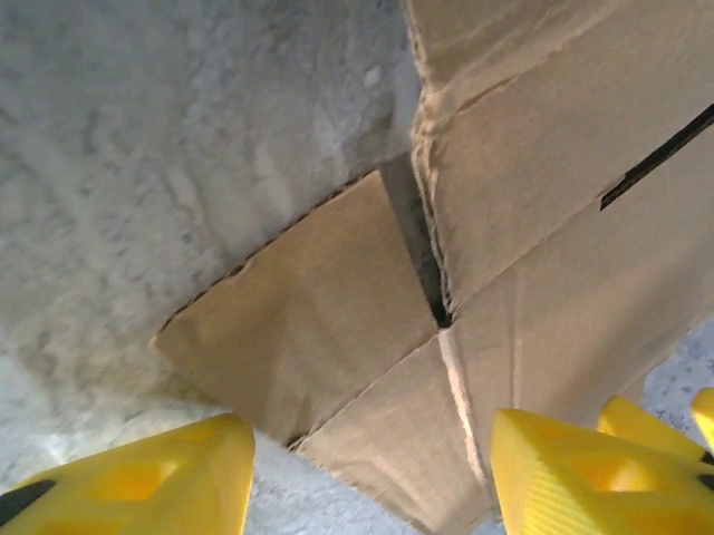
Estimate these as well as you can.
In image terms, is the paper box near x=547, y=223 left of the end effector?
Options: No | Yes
No
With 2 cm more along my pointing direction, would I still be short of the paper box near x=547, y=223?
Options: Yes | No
Yes
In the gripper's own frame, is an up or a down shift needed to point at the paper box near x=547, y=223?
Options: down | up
up
